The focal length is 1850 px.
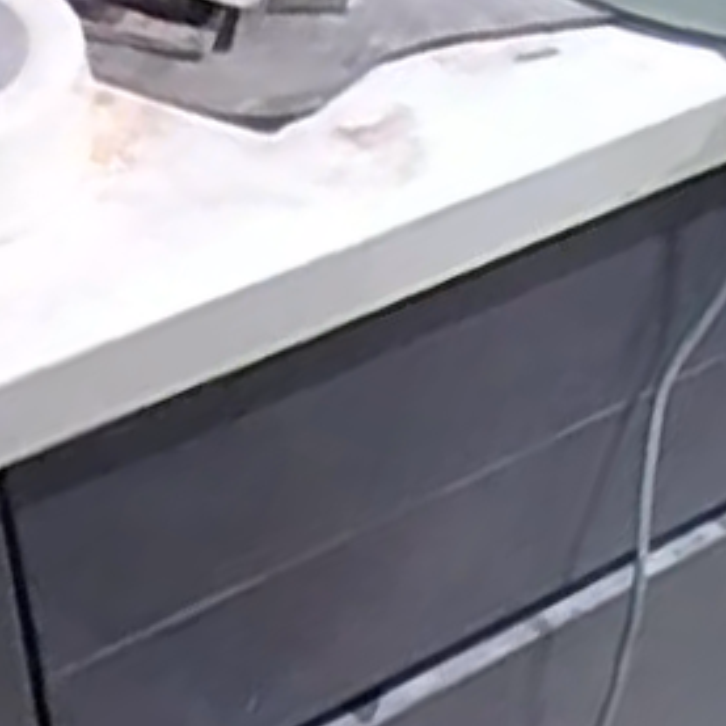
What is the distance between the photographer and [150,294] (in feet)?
2.136

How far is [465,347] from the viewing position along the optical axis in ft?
2.515

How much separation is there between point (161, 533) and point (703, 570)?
420 millimetres

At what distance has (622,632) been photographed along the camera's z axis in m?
1.026

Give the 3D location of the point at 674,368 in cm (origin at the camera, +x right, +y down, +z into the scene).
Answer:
(14.9, 0.3, 87.5)

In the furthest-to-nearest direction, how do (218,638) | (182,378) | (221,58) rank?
(218,638) > (221,58) > (182,378)

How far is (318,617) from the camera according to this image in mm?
846

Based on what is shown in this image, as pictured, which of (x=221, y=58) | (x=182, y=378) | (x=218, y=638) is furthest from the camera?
(x=218, y=638)

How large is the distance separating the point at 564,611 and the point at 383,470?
0.246 metres

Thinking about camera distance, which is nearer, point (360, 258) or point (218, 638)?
point (360, 258)

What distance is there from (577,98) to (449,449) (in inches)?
6.92

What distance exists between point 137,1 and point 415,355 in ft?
0.582

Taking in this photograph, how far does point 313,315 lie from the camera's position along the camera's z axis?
671mm

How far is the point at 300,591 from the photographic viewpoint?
0.822m

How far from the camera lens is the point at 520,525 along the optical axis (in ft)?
2.955

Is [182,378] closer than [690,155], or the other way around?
[182,378]

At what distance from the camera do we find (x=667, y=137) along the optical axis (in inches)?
28.05

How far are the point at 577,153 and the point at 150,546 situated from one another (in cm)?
23.3

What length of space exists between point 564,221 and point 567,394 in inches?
5.49

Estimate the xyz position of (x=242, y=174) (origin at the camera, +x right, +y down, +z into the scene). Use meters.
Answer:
(-0.045, -0.070, 0.688)

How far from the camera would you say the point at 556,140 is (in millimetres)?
699

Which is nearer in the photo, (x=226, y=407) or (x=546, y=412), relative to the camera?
(x=226, y=407)

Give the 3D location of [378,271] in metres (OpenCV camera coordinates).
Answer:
(0.006, -0.033, 0.673)
